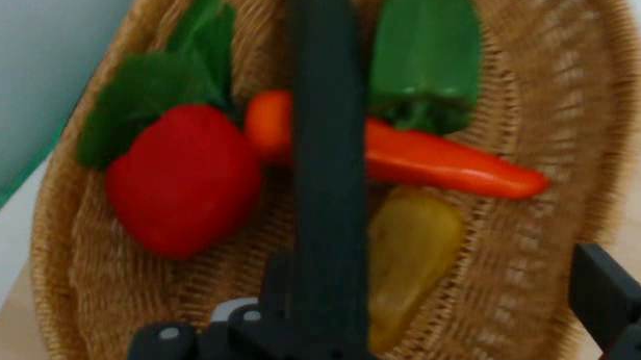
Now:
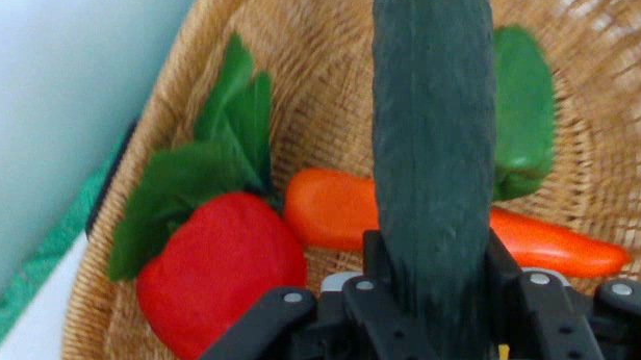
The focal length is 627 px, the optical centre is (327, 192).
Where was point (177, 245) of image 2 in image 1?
[143, 141]
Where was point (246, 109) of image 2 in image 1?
[213, 35]
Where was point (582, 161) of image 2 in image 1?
[511, 107]
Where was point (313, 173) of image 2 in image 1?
[271, 94]
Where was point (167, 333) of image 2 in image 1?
[130, 220]
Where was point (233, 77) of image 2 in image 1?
[203, 7]
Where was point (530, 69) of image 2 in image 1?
[462, 12]
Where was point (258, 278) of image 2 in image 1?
[214, 174]
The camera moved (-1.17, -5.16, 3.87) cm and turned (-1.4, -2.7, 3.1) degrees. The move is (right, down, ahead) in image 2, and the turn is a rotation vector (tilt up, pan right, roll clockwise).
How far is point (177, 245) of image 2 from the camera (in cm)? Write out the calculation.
Same point in image 1: (143, 141)
Lens distortion: small
Without the rotation = (143, 141) rotated by (1.4, 2.7, -3.1) degrees = (171, 135)
Disparity in y = 135 − 245 = -110 px
Pixels from centre = 135 − 192 = -57 px
Depth = (focal length × move down − pixels from centre × move ahead) / disparity = (627 × (-5.16) − (-57) × 3.87) / (-110) = (-3235.32 − (-220.59)) / (-110) = -3014.73 / (-110) = 27.4 cm
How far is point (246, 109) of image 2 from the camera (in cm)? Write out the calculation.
Same point in image 1: (213, 35)
Lens distortion: small
Without the rotation = (213, 35) rotated by (1.4, 2.7, -3.1) degrees = (234, 26)
Disparity in y = 26 − 109 = -83 px
Pixels from centre = 26 − 192 = -166 px
Depth = (focal length × move down − pixels from centre × move ahead) / disparity = (627 × (-5.16) − (-166) × 3.87) / (-83) = (-3235.32 − (-642.42)) / (-83) = -2592.9 / (-83) = 31.2 cm
